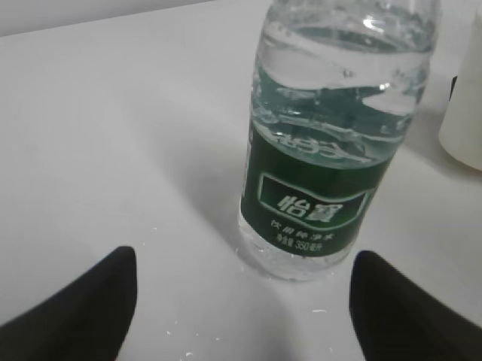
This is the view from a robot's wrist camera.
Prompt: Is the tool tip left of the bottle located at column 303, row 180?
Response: Yes

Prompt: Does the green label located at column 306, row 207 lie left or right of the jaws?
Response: Right

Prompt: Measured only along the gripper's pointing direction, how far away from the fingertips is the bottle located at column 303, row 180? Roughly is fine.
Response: About 1 cm

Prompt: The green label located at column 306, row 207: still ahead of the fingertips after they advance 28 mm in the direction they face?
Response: No

